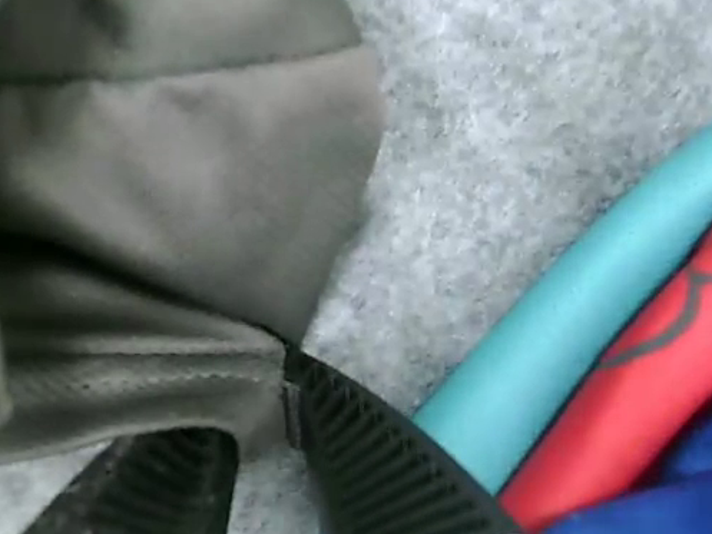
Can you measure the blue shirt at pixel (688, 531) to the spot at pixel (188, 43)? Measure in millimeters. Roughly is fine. ~98 mm.
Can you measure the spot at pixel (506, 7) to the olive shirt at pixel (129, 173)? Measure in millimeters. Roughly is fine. ~71 mm.
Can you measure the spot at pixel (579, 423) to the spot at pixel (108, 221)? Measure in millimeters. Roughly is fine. ~82 mm.
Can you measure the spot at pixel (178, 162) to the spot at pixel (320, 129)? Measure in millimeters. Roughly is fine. ~24 mm.
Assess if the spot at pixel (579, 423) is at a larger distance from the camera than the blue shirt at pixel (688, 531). Yep.
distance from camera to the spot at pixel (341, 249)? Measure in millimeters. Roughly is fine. ~118 mm.
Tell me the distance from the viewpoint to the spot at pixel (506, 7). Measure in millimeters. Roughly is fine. ~116 mm.
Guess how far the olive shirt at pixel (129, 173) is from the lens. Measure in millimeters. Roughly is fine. ~99 mm.
